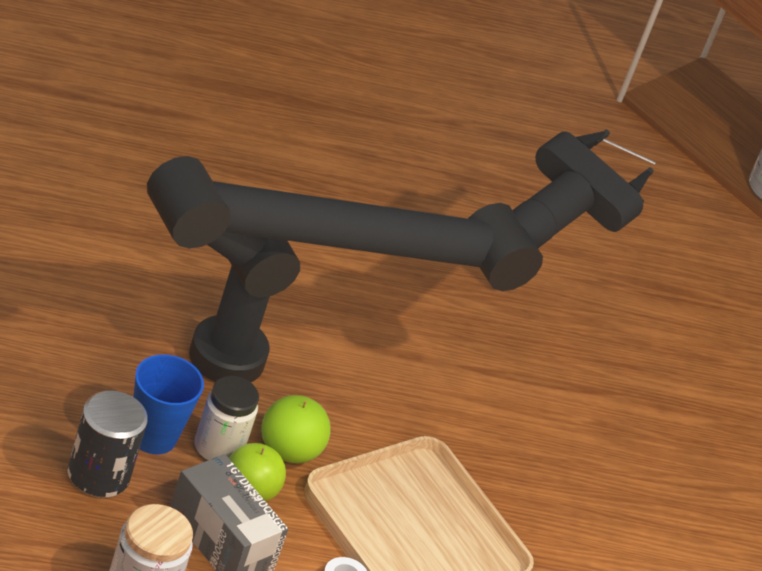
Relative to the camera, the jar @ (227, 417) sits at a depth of 3.44 meters.
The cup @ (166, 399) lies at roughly 3.50 meters from the camera.
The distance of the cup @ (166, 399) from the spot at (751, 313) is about 0.88 meters.
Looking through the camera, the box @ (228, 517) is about 3.34 meters away.
